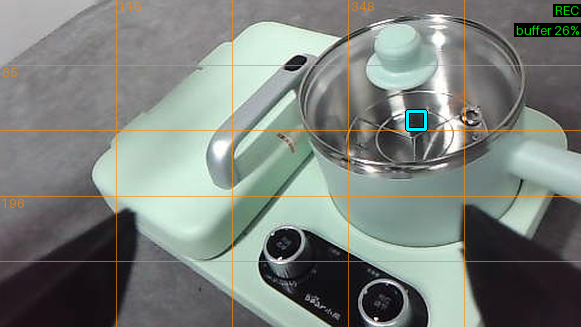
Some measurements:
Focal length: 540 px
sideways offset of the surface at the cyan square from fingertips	85 millimetres to the right.
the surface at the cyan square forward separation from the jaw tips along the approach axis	256 millimetres.
